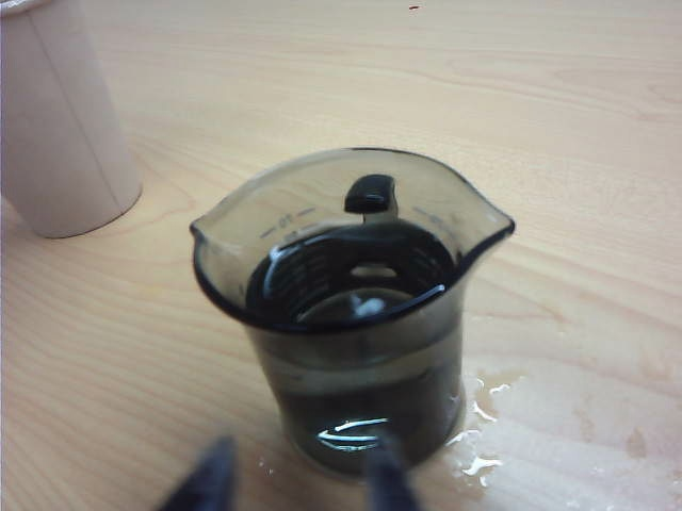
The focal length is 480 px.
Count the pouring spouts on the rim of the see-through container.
There are two pouring spouts on its rim.
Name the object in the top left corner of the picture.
A pale paper cup
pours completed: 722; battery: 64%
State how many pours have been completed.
722 pours have been completed.
Looking at this photo, what's the depth of the spot at (x=356, y=409)?
That's 104 mm.
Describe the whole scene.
A tinted, see-through measuring cup with liquid in it stands on a light wood-grain table, with some spilled liquid beside it. Part of a pale cup shows at the upper left, and two blurry dark gripper tips show at the bottom edge.
Tell me the distance between the camera and the surface at (x=606, y=108).
239 mm, roughly.
Kindly provide the distance between the spot at (x=356, y=409) and the surface at (x=606, y=108).
Looks like 212 mm.
